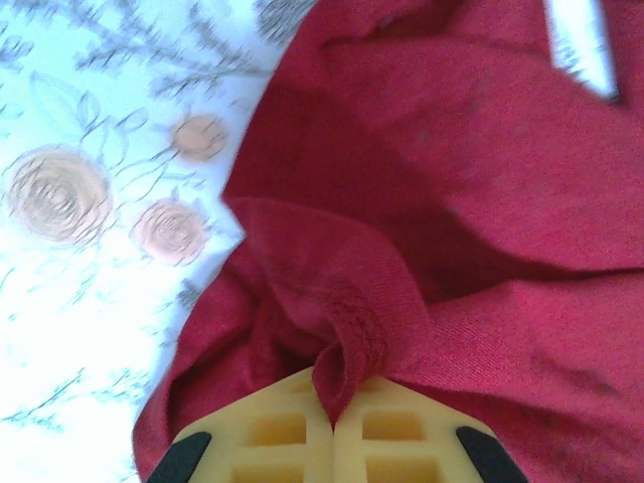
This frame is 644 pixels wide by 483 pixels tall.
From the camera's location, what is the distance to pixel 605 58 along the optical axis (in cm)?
19.3

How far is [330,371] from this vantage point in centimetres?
8.6

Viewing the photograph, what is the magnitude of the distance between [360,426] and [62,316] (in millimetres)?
134

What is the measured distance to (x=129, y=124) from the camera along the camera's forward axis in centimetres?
14.7

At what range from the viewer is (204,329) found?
5.94 inches

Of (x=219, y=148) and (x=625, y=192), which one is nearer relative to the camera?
(x=219, y=148)

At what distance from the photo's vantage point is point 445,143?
0.171 metres

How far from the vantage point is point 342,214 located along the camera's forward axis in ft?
0.543

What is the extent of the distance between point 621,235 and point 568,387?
0.260 feet

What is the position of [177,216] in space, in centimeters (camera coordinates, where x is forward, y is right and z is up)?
(15.5, -5.9, 1.0)

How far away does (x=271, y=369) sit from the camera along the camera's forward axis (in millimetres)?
145

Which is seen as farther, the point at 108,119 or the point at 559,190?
the point at 559,190

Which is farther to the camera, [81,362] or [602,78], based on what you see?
[602,78]

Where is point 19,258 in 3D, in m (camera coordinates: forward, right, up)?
(0.144, -0.113, -0.006)

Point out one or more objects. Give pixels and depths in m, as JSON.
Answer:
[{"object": "white label", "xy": [584, 45], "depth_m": 0.189}, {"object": "t-shirt", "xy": [453, 201], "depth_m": 0.175}]

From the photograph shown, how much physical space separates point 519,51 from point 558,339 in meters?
0.129

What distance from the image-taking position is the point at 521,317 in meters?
0.159

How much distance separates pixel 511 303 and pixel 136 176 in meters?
0.156
